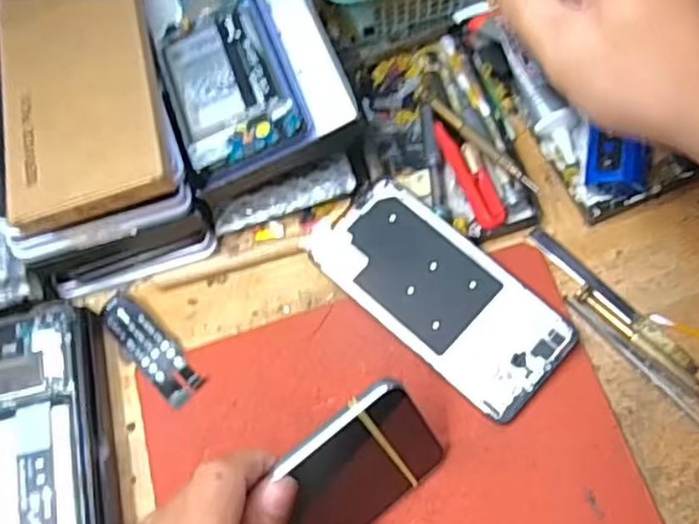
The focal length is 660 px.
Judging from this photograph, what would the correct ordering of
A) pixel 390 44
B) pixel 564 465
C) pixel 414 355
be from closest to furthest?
pixel 564 465 < pixel 414 355 < pixel 390 44

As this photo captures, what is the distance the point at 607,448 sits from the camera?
34.2cm

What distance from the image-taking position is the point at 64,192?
1.203 ft

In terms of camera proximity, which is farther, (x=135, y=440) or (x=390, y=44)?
(x=390, y=44)

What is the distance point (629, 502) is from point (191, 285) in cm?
29.1

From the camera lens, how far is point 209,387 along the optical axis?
0.401 metres

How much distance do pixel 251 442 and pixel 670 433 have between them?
236 mm

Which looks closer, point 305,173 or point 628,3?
point 628,3

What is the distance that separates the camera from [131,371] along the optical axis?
1.369 feet

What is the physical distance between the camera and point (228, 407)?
1.286ft

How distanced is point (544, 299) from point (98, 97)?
273 mm

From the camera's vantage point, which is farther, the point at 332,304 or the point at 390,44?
the point at 390,44

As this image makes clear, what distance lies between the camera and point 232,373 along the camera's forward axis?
0.403 m

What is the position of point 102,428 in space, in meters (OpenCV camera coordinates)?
(-0.138, 0.096, 0.397)

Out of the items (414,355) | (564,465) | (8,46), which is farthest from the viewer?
(8,46)

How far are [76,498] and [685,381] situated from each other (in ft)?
1.103

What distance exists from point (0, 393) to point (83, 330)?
0.052 m

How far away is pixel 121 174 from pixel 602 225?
283 mm

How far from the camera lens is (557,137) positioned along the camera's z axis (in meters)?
0.423

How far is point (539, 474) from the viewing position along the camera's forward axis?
0.342 metres

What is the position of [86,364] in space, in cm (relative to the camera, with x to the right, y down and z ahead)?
(-14.7, 6.0, 40.1)

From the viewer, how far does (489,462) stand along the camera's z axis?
0.351 meters

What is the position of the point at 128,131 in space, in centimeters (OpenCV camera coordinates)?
(-11.4, -6.8, 37.7)
